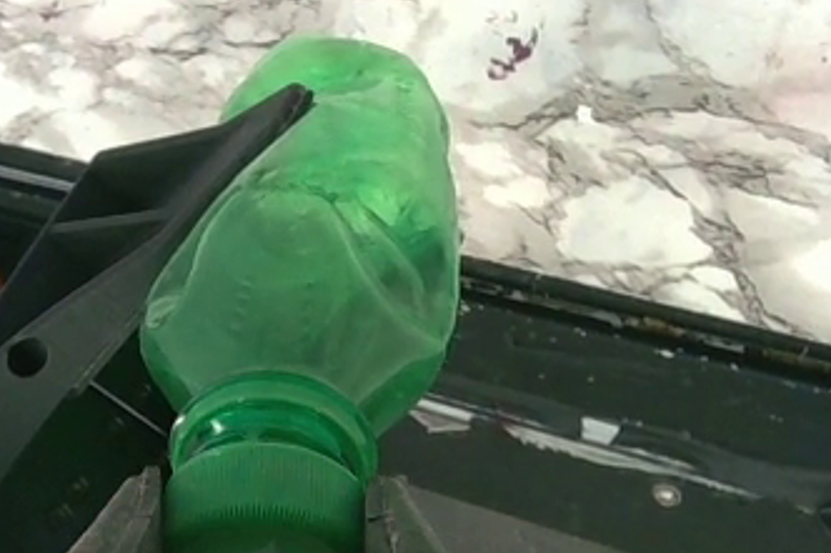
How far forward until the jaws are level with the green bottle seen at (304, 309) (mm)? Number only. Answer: 34
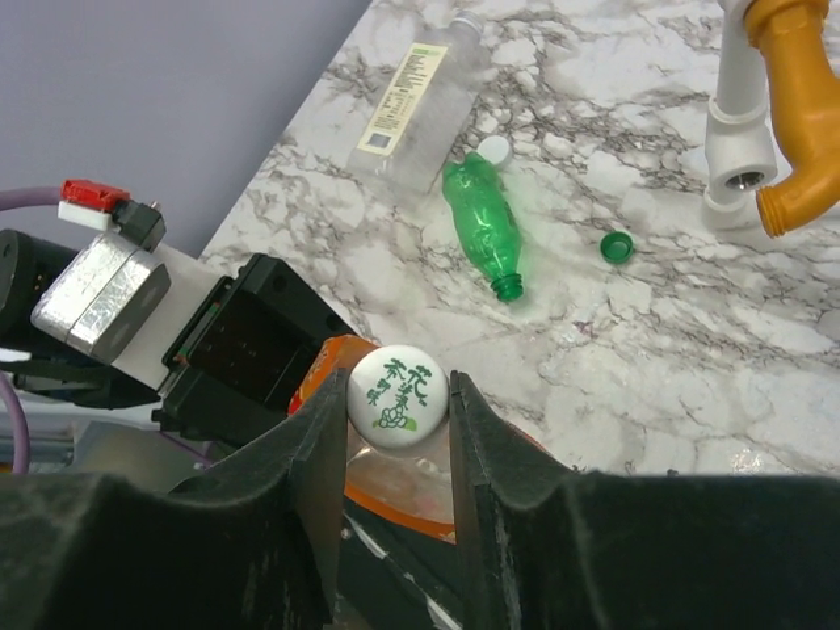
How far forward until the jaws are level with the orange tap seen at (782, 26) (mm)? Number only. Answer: 133
